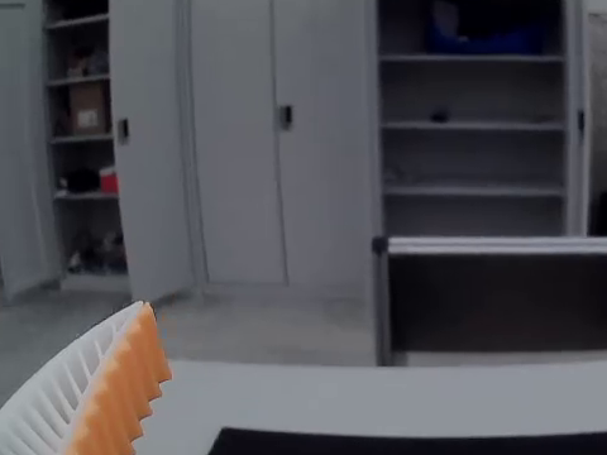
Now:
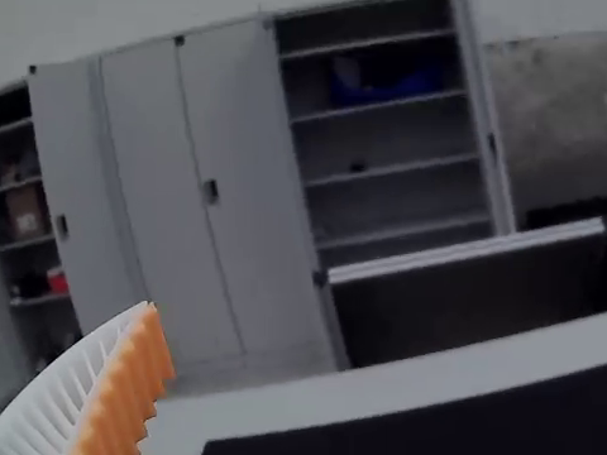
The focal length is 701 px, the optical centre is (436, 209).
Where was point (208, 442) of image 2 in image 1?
[223, 430]
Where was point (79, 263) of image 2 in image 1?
[133, 168]
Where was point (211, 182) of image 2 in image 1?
[287, 108]
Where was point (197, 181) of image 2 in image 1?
[273, 104]
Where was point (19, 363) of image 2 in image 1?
[53, 256]
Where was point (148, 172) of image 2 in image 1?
[222, 87]
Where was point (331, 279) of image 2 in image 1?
[391, 249]
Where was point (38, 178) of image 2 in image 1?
[106, 77]
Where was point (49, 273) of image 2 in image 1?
[102, 172]
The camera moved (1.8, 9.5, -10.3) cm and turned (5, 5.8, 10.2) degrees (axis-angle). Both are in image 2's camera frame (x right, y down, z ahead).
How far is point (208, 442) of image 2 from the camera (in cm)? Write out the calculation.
In image 1: (223, 430)
Lens distortion: too large to triangulate
Depth ≈ 89.4 cm
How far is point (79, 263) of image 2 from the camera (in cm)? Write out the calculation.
In image 1: (133, 168)
Lens distortion: too large to triangulate
Depth ≈ 312.5 cm
